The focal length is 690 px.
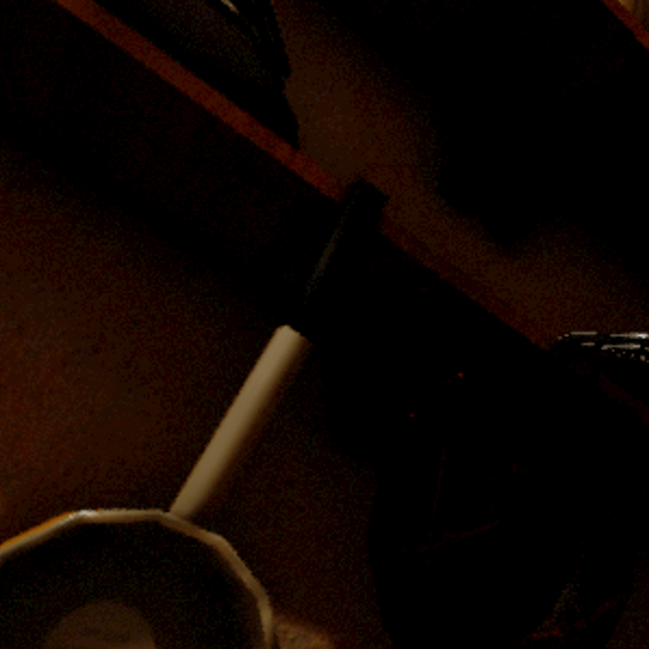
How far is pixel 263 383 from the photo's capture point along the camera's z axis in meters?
0.57

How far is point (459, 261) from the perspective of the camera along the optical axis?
103 cm

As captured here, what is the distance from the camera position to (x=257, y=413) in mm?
575

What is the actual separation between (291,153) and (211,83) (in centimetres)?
9

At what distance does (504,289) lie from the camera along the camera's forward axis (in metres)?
1.06

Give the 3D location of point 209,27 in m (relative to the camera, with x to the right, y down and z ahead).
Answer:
(-0.09, -0.23, 0.58)

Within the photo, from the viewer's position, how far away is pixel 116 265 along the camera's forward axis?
805mm

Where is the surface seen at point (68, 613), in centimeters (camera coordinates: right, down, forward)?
(-22, 25, 58)

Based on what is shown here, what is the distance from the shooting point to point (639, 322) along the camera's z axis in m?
1.18

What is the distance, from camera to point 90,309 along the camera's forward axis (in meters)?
0.78

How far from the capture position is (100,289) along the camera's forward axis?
79 cm

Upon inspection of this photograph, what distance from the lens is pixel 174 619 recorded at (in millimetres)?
617

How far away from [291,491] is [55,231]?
1.34ft

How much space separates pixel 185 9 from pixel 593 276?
32.0 inches

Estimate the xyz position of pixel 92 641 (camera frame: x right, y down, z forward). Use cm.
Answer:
(-21, 28, 58)
